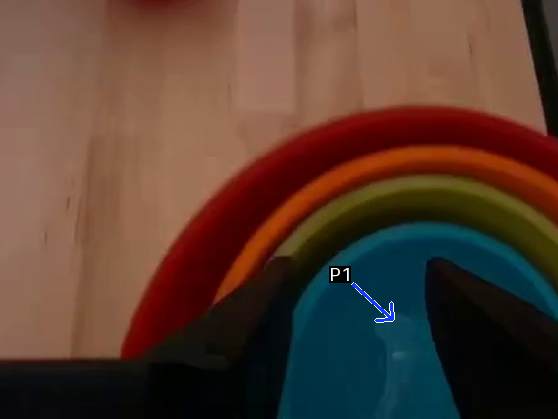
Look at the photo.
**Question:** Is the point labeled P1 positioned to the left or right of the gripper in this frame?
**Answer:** right

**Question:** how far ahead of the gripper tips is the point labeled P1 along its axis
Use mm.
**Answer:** 92 mm

